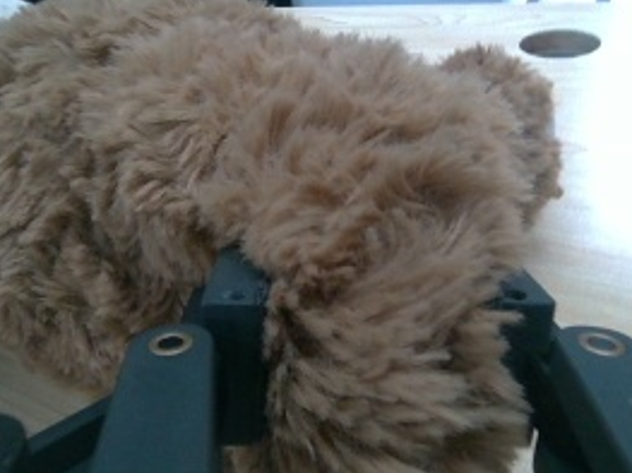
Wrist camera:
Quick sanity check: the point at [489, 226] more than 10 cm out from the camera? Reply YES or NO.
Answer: NO
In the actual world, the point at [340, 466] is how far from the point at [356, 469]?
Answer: Approximately 0.2 cm.
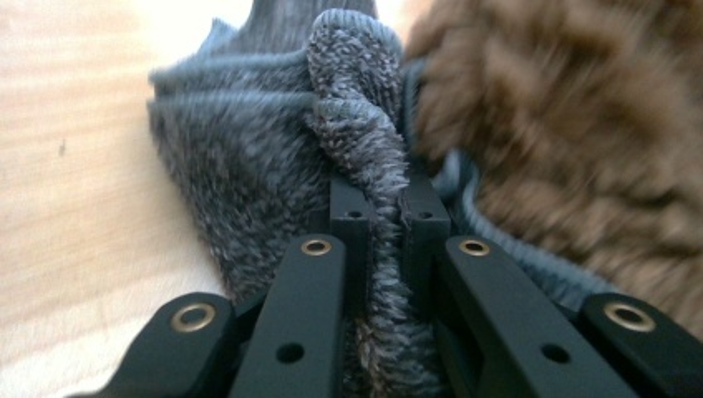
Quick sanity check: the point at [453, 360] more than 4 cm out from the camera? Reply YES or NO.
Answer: YES
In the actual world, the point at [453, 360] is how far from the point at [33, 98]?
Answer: Approximately 20.0 cm.
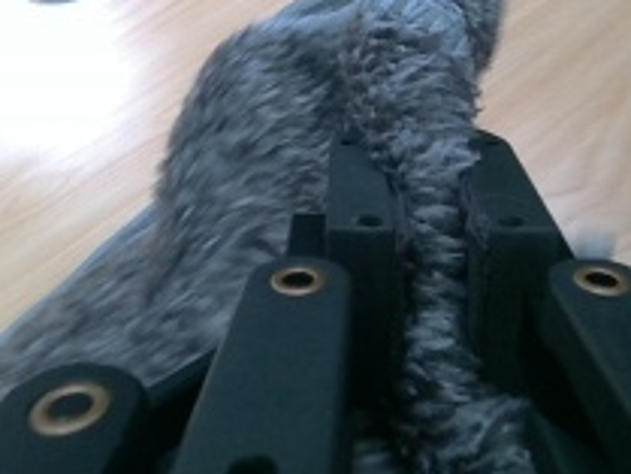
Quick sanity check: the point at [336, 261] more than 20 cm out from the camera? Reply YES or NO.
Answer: NO
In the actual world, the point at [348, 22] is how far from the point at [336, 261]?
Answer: Approximately 4.8 cm.
